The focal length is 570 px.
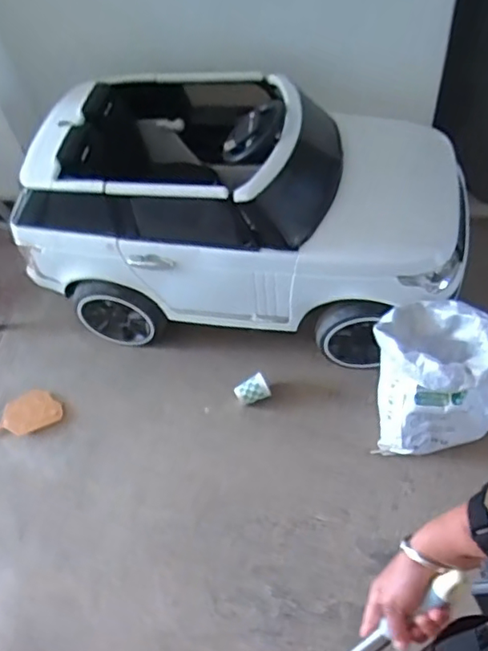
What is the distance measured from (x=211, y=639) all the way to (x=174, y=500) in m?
0.349

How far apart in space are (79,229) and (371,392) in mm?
876

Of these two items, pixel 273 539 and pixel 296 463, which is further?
pixel 296 463

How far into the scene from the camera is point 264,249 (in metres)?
1.351

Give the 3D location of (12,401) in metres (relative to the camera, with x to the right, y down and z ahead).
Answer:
(-0.655, 0.218, 1.622)

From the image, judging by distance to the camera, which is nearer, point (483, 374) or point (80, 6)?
point (483, 374)

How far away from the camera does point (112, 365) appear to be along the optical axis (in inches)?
66.50

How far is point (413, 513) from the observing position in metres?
1.391

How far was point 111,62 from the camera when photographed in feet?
5.308

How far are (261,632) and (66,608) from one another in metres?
0.475

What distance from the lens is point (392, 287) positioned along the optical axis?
138.4cm

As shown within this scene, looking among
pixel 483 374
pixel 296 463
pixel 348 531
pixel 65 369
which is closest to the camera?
pixel 483 374

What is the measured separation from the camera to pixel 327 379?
1.609m

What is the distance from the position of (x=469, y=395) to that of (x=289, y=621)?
68.3 centimetres

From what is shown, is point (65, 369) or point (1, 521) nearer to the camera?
point (1, 521)

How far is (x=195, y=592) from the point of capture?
1318mm

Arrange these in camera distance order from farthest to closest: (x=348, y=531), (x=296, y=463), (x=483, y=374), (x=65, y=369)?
(x=65, y=369), (x=296, y=463), (x=348, y=531), (x=483, y=374)

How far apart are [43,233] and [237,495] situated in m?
0.826

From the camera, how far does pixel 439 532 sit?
52.5 centimetres

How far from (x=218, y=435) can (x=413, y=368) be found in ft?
1.860

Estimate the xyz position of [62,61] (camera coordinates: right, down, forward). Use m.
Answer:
(-0.492, -0.710, 1.664)

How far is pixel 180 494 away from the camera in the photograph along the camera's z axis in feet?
4.803

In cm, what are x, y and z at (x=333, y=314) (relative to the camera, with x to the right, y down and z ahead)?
(23.2, -2.6, 148.2)
